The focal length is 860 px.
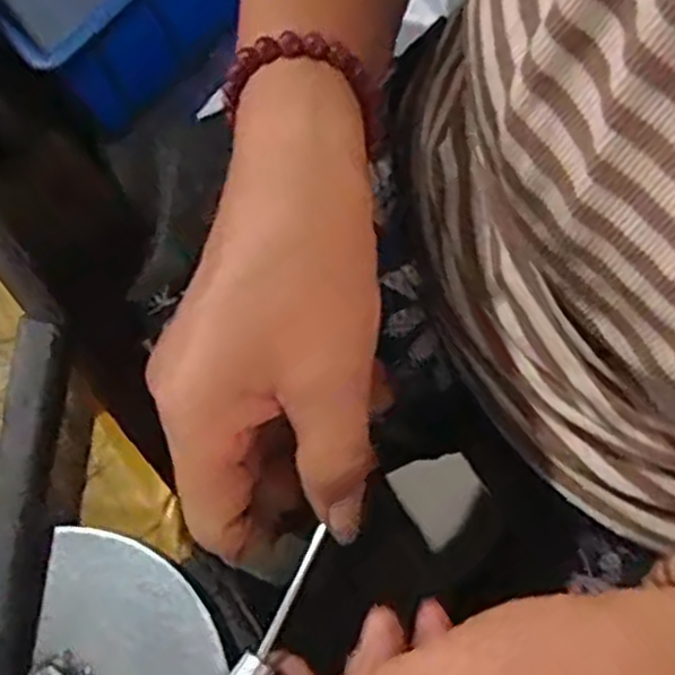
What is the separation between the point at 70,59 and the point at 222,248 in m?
0.57

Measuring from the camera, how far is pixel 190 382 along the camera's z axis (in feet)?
0.87

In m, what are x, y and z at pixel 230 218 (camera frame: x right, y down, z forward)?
(-0.034, -0.037, 0.279)

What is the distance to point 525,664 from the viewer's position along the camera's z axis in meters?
0.25

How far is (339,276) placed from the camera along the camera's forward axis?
26.3cm

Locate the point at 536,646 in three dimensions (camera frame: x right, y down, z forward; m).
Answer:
(0.060, 0.093, 0.249)

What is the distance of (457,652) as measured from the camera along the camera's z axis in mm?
251

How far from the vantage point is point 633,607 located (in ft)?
0.83

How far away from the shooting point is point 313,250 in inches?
10.34

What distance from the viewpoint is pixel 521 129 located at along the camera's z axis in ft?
0.92

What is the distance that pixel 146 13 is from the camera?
795 millimetres

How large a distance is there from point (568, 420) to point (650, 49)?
17.8 cm

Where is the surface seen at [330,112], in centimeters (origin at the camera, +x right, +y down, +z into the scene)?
(-0.2, -7.0, 27.8)

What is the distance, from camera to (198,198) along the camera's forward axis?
3.352 feet
